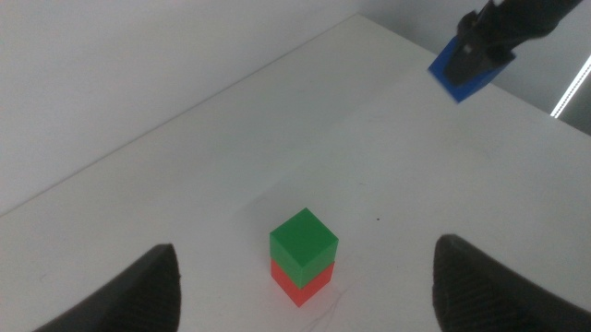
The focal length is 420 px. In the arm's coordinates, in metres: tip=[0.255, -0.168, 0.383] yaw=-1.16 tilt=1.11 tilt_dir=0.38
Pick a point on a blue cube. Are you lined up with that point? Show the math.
Blue cube: pixel (458, 92)
Spot straight below the gripper: below the picture
Offset right in the picture ~ 0.154 m
Offset up in the picture ~ 0.253 m
Picture right, in the arm's axes = (cos(yaw), sin(yaw)) = (cos(-1.16), sin(-1.16)) = (0.399, -0.917)
Picture up, in the arm's axes = (-sin(yaw), cos(yaw)) = (0.917, 0.399)
Move = offset right * picture right + offset up * picture up = 0.154 * (0.399, -0.917) + 0.253 * (0.917, 0.399) = (0.293, -0.040) m
Goal = tip + move = (0.255, -0.168) + (0.293, -0.040) = (0.548, -0.208) m
Length of the move = sqrt(0.293**2 + (-0.040)**2) = 0.296 m
Lined up (within 0.02 m)? 0.296 >= 0.02, so no
